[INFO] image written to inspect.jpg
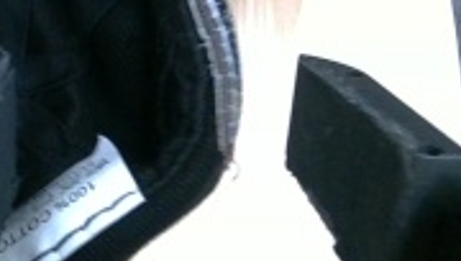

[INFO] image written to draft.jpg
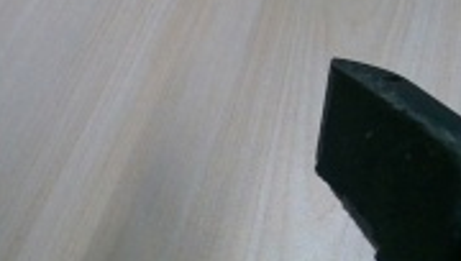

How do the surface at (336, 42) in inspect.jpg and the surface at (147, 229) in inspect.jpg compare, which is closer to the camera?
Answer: surface at (147, 229) in inspect.jpg
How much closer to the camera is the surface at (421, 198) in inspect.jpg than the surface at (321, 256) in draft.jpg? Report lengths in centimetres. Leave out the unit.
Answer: 10.4
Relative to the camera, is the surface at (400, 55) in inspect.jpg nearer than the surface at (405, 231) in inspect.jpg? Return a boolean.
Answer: False
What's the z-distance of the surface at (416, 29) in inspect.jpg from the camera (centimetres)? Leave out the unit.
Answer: 23.9
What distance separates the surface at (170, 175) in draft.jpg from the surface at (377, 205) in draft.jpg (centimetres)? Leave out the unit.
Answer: 9.6
